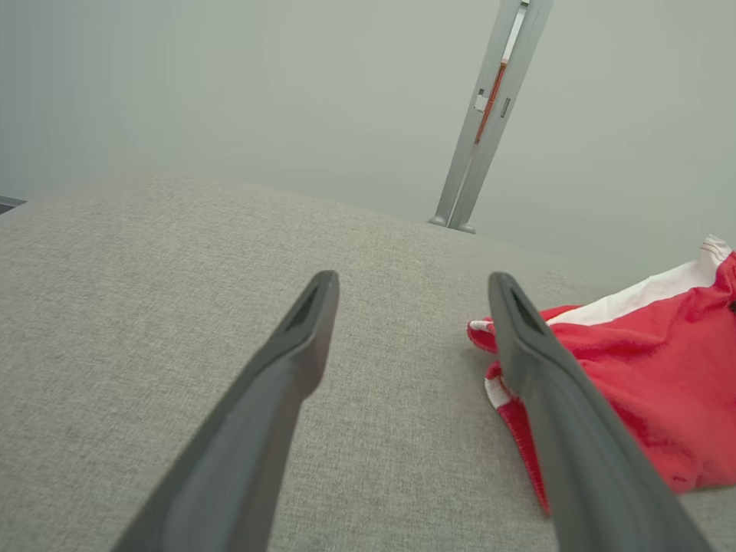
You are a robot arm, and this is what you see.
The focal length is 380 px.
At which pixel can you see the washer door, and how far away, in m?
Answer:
I can't answer that: there isn't a washer door in the photo.
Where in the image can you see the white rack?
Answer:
This photo doesn't show any white rack.
What depth does the camera see point x=75, y=286 at? Reply in plain English.
Answer:
Depth: 0.265 meters.
What's the distance from my viewpoint to the grey metal post? Reply in plain English.
Answer:
It's about 0.669 meters away.
Could you estimate how far the garment at x=678, y=383 is from the camera? Reply in plain English.
Answer:
Looks like 0.260 meters.
